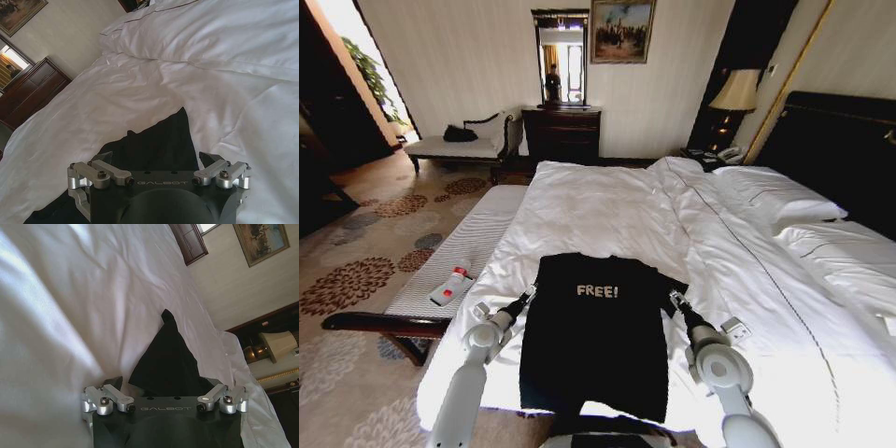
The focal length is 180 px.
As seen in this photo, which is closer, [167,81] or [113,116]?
[167,81]

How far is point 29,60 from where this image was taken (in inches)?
114.89

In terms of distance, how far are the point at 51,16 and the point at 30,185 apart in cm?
310.7

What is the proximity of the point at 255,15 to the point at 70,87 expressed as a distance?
51.38 inches

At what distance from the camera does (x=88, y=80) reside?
3.623 ft

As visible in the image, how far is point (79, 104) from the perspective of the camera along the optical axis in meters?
0.90

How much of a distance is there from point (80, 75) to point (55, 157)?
98.3cm

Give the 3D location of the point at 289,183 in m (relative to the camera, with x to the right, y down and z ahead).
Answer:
(0.167, 0.083, 0.215)

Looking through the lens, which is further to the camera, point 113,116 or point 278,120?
point 113,116

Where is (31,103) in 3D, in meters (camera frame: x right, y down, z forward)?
(-1.769, -0.160, 2.770)

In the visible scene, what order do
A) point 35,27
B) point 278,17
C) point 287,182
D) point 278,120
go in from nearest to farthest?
point 287,182, point 278,120, point 278,17, point 35,27

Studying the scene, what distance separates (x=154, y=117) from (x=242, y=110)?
20.7cm

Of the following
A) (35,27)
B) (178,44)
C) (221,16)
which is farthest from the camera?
(35,27)

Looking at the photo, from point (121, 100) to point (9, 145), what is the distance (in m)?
1.12

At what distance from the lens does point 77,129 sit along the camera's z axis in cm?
72.0

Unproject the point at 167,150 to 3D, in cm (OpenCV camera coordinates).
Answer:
(3.9, 7.1, 35.5)

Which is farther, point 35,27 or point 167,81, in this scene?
point 35,27

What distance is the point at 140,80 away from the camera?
2.271 feet

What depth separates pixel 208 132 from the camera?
0.32m

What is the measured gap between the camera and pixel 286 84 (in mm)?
296

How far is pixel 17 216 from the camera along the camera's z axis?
555mm

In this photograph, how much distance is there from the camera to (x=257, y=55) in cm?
32.8

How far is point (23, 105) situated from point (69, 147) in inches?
103.65
